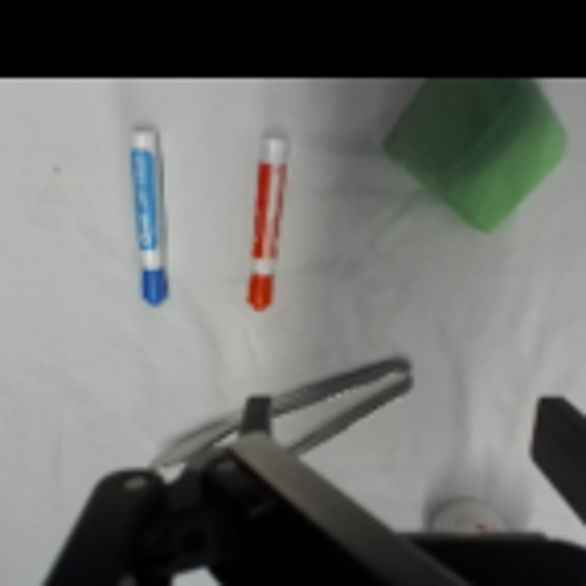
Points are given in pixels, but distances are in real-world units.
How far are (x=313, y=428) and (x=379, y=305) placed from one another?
120mm

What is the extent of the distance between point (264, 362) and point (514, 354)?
199 millimetres

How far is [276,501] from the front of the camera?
0.09 metres

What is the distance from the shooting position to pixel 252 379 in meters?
0.41

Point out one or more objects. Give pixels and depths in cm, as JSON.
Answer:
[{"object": "red pen", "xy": [264, 219], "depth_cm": 35.9}, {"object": "green block", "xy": [481, 145], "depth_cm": 30.6}, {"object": "blue pen", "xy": [149, 215], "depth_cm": 36.3}]

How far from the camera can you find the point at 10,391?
43.3 centimetres

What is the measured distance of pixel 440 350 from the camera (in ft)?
1.27

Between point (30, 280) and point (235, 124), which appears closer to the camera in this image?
point (235, 124)

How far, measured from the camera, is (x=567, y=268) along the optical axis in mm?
362

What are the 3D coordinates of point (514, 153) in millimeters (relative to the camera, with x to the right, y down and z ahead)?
(136, -85, 311)

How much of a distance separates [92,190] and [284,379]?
0.20m

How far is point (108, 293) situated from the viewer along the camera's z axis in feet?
1.31

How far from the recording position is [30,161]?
37.7 cm

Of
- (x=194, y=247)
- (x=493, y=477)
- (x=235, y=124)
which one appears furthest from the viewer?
(x=493, y=477)

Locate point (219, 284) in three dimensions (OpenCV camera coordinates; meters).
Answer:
(-0.057, -0.006, 0.388)

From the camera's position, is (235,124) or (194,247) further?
(194,247)

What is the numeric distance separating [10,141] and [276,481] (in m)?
0.38

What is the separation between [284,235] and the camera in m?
0.37
